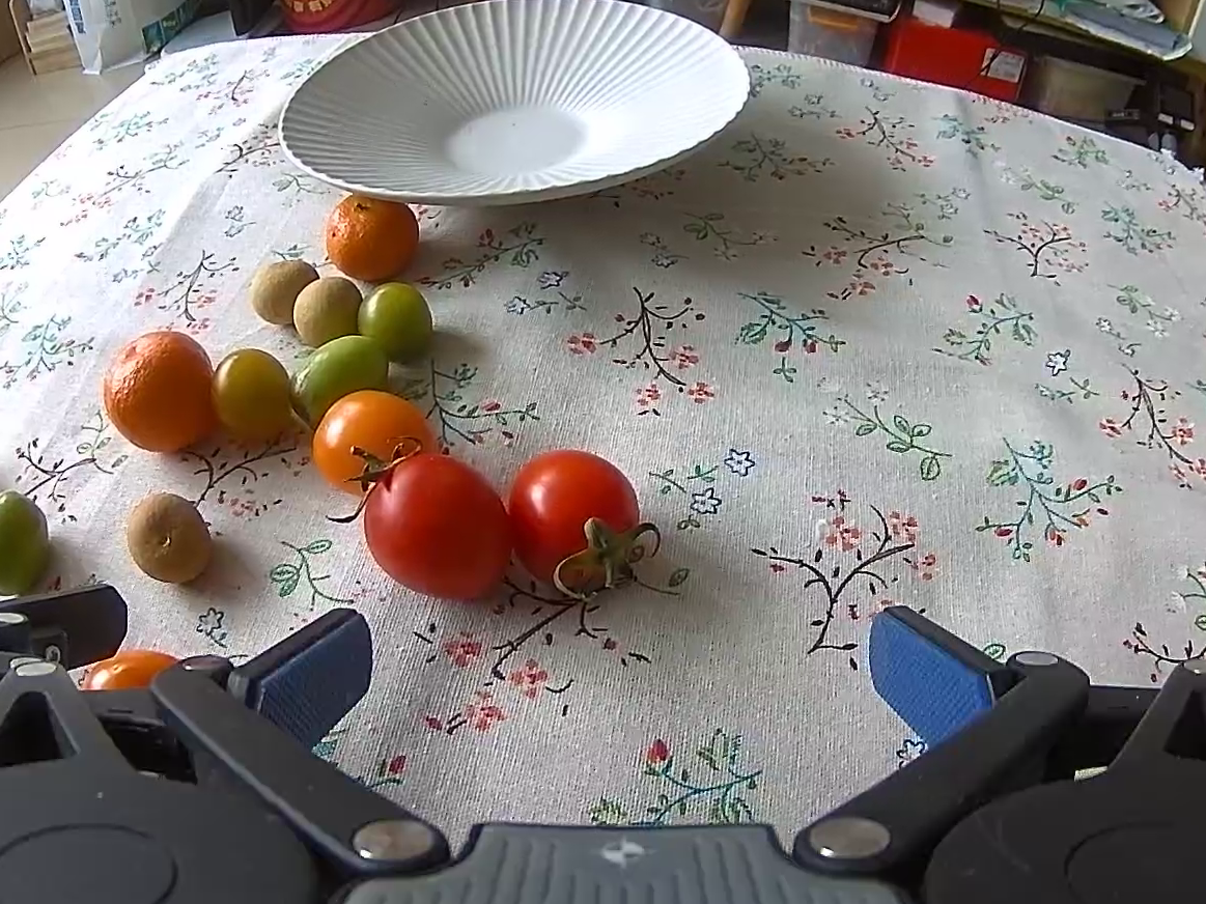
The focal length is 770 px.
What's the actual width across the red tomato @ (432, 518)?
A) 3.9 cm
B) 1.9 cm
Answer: A
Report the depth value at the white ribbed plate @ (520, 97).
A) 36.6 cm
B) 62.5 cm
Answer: A
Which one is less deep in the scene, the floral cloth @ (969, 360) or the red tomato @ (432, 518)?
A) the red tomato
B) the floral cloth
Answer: A
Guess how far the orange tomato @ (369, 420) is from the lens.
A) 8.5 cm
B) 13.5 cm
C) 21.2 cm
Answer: C
